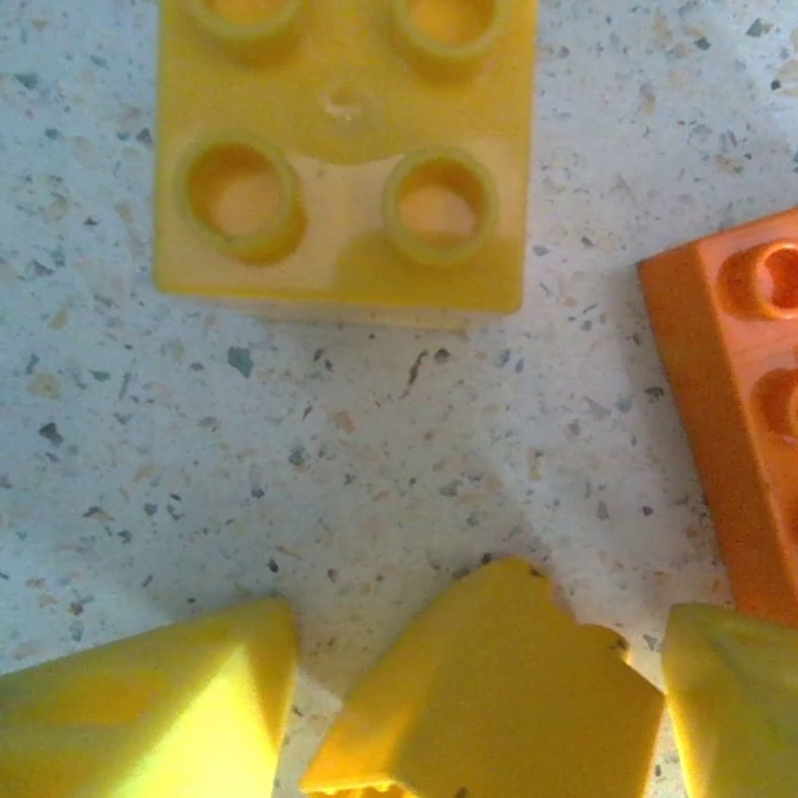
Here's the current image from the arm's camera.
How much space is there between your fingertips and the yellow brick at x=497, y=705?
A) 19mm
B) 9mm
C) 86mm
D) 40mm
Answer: A
